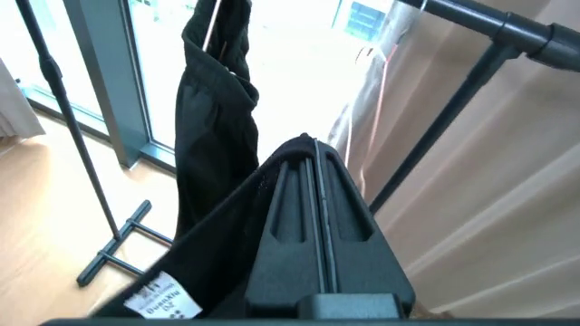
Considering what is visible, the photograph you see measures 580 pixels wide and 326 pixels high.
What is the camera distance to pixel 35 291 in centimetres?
100.6

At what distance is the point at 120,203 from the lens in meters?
1.27

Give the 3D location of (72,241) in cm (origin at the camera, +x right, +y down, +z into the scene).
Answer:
(-84.8, 29.9, 112.9)

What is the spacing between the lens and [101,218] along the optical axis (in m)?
1.21

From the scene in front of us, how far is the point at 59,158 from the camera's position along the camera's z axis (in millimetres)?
1353

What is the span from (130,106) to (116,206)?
17.21 inches

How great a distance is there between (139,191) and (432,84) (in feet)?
4.14

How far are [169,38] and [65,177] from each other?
32.40 inches

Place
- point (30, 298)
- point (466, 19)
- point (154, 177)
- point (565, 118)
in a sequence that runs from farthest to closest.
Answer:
point (154, 177) > point (30, 298) > point (565, 118) > point (466, 19)

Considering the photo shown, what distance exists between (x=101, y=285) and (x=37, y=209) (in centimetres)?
44.9

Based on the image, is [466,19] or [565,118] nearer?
[466,19]

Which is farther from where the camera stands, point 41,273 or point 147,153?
point 147,153

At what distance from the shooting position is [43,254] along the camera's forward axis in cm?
107.9

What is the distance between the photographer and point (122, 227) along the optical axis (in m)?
1.19

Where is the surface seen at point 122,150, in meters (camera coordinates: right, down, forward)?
(-0.762, -0.066, 1.335)

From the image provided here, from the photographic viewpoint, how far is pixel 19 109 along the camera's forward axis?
125.9 cm

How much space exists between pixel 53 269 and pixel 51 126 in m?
0.80

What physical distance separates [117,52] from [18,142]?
76.7cm

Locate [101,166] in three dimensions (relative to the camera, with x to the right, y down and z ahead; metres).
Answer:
(-0.884, 0.005, 1.372)

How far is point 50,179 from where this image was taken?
1.28 meters

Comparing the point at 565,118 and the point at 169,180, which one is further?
the point at 169,180

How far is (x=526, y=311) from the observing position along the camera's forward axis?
876 millimetres

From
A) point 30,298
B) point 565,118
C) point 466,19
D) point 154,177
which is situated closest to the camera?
point 466,19
